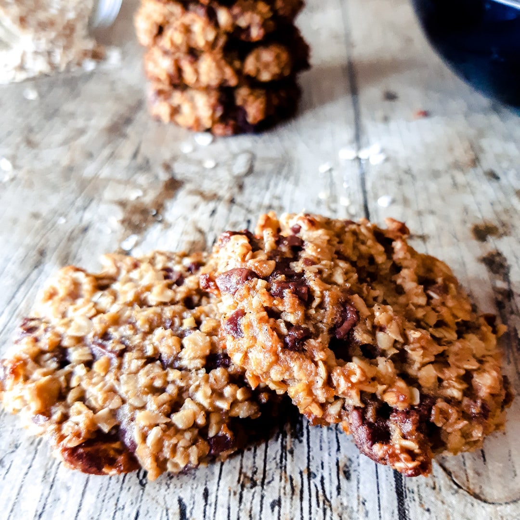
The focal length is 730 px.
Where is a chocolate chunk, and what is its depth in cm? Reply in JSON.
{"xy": [100, 456], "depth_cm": 15.5}
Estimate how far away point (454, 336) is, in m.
0.164
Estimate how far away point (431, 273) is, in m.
0.178
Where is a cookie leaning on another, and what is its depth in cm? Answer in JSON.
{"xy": [361, 336], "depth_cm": 15.4}
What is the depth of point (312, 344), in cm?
15.0
